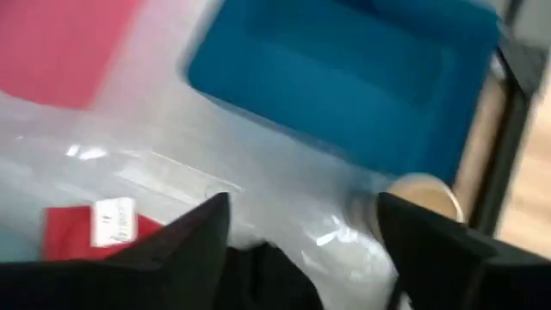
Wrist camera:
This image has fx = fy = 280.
How far is it, along the gripper's heading, from the fingertips to the tan-lidded spice jar at pixel (421,197)? Tell me briefly. Answer: Still 8.1 centimeters.
distance left right from fingers to the tan-lidded spice jar at pixel (421,197)? Tell me briefly. Answer: Probably 8.9 centimeters right.
